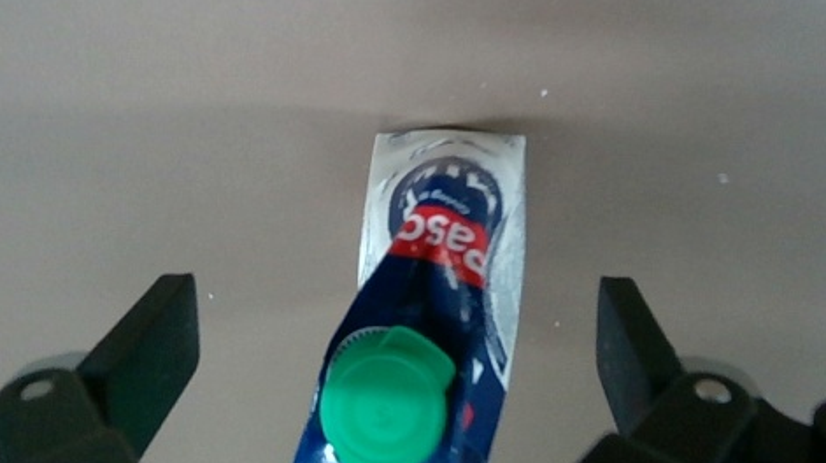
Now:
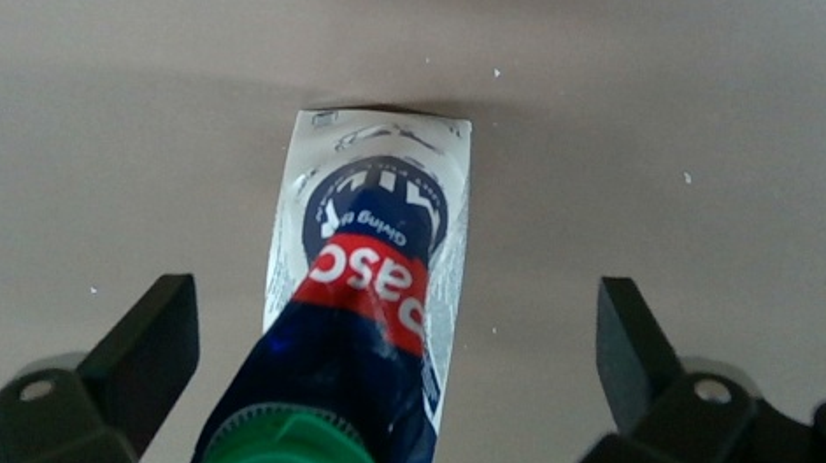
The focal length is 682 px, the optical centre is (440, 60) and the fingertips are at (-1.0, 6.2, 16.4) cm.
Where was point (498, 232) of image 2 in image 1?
[554, 234]
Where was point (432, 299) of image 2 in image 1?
[496, 279]
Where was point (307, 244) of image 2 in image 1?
[392, 227]
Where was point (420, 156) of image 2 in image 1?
[479, 158]
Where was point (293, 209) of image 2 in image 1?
[379, 206]
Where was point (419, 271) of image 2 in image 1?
[479, 232]
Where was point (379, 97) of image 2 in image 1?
[444, 118]
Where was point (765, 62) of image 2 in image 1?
[784, 70]
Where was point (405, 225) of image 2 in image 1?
[468, 201]
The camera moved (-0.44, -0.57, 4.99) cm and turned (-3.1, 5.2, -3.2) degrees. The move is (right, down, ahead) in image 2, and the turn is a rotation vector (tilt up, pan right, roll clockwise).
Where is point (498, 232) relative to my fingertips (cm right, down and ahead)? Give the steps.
Same point in image 1: (554, 234)
Lens distortion: small
Without the rotation = (554, 234) rotated by (3.1, -5.2, 3.2) degrees = (482, 198)
Shift in y = 198 − 232 = -34 px
Pixels from centre = 198 − 60 = 138 px
Depth = (focal length × move down − pixels from centre × move ahead) / shift = (682 × (-0.57) − 138 × 4.99) / (-34) = (-388.74 − 688.62) / (-34) = -1077.36 / (-34) = 31.7 cm
Right of the camera = (x − centre x) × depth / focal length = (498 − 440) × 31.7 / 682 = 2.7 cm
Down from the camera = (y − centre y) × depth / focal length = (232 − 60) × 31.7 / 682 = 8.0 cm
From the fingertips = (right, down, depth) − fingertips = (2.7, 8.0, 31.7) − (-1.0, 6.2, 16.4) = (3.7, 1.8, 15.3) cm
Is that point where the fingertips would close? no
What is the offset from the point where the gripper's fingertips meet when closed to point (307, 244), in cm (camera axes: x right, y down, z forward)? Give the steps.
Same point in image 1: (392, 227)
Lens distortion: small
Without the rotation = (392, 227) rotated by (3.1, -5.2, 3.2) degrees = (322, 185)
Shift in y = 185 − 244 = -59 px
Pixels from centre = 185 − 60 = 125 px
Depth = (focal length × move down − pixels from centre × move ahead) / shift = (682 × (-0.57) − 125 × 4.99) / (-59) = (-388.74 − 623.75) / (-59) = -1012.49 / (-59) = 17.2 cm
Right of the camera = (x − centre x) × depth / focal length = (307 − 440) × 17.2 / 682 = -3.4 cm
Down from the camera = (y − centre y) × depth / focal length = (244 − 60) × 17.2 / 682 = 4.6 cm
From the fingertips = (right, down, depth) − fingertips = (-3.4, 4.6, 17.2) − (-1.0, 6.2, 16.4) = (-2.4, -1.6, 0.8) cm
Is that point where the fingertips would close? maybe
